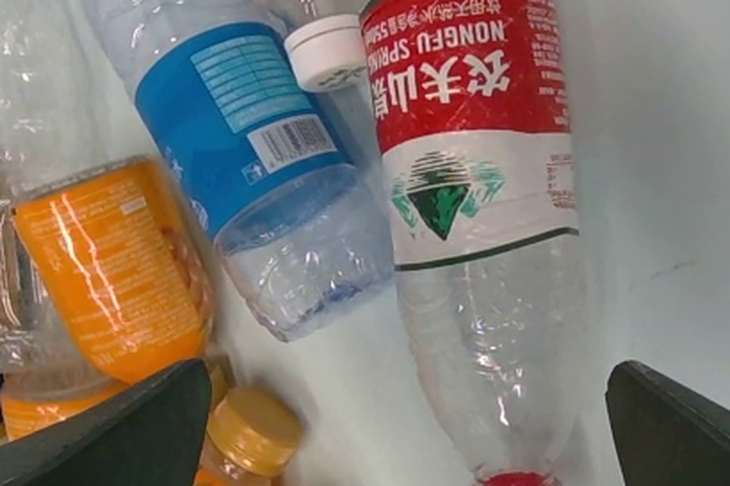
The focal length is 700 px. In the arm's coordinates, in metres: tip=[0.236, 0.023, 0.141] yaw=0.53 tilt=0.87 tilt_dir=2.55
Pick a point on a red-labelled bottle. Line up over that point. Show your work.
Red-labelled bottle: pixel (476, 162)
Where the gripper would land: (516, 320)
Gap right in the picture ≈ -0.009 m
Gap up in the picture ≈ 0.047 m
Picture right, in the arm's axes = (cos(yaw), sin(yaw)) = (cos(0.53), sin(0.53)) = (0.863, 0.506)
Picture up, in the arm's axes = (-sin(yaw), cos(yaw)) = (-0.506, 0.863)
Move = gap right * picture right + gap up * picture up = -0.009 * (0.863, 0.506) + 0.047 * (-0.506, 0.863) = (-0.032, 0.036) m
Goal = tip + move = (0.236, 0.023) + (-0.032, 0.036) = (0.204, 0.059) m
Length of the move = sqrt((-0.032)^2 + 0.036^2) = 0.048 m
Lined up to begin with (within 0.02 m)? 0.048 >= 0.02, so no
